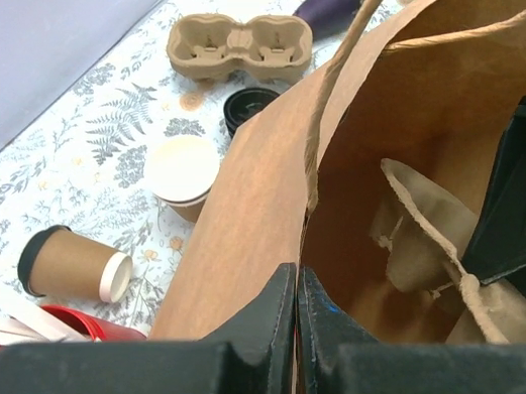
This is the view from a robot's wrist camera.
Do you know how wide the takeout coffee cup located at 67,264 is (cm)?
7.3 centimetres.
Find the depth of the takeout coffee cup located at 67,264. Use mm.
445 millimetres.
